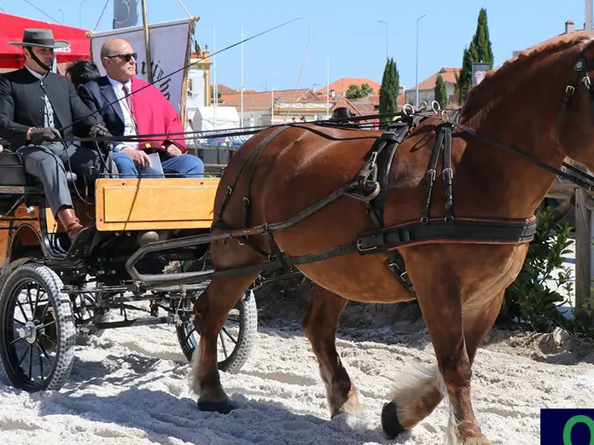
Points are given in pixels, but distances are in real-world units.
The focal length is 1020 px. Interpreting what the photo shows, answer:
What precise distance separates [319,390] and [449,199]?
7.04 ft

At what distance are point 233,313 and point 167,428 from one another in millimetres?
2106

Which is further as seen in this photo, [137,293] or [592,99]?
[137,293]

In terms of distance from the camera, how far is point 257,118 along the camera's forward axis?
5562 centimetres

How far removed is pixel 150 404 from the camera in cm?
602

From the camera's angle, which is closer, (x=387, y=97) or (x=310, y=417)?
(x=310, y=417)

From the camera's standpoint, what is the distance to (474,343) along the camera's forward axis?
16.5 feet

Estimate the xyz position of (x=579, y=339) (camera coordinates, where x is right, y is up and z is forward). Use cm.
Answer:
(200, -83, 718)

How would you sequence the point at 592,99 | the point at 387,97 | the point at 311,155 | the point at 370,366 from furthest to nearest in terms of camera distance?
the point at 387,97 → the point at 370,366 → the point at 311,155 → the point at 592,99

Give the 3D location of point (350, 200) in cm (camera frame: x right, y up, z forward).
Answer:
(26, 11, 504)

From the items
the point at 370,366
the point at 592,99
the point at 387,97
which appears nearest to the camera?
the point at 592,99

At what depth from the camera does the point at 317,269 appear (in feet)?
17.4

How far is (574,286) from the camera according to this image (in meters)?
8.14

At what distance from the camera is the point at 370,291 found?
5.17 metres

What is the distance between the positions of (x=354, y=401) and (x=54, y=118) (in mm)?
2814

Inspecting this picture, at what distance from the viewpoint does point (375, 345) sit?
749 cm

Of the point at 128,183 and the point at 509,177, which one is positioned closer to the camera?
the point at 509,177

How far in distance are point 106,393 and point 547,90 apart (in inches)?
130

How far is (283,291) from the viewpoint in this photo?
9204 mm

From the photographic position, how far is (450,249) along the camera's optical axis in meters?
4.61

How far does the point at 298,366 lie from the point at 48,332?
1681 mm

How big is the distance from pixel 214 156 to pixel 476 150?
1971cm

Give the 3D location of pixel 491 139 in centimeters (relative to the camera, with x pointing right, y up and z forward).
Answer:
(89, 38, 464)
